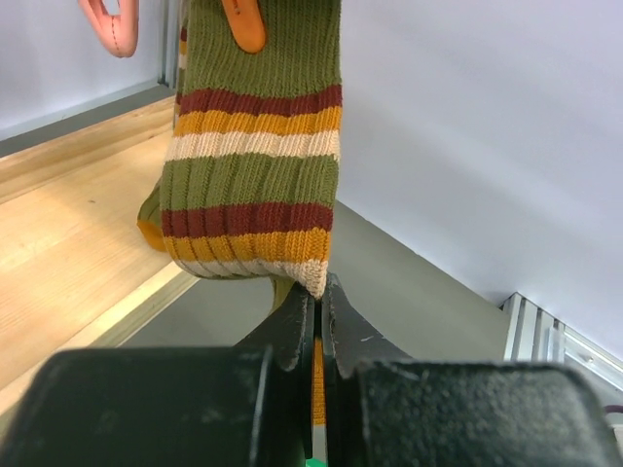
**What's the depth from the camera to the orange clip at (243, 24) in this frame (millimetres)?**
141 millimetres

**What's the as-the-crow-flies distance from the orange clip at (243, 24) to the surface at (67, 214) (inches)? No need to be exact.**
16 inches

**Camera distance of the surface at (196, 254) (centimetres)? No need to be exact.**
14 centimetres

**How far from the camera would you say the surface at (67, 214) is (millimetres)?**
441 millimetres

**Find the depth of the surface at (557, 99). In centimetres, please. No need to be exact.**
44 centimetres

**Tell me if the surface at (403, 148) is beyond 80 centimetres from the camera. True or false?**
false

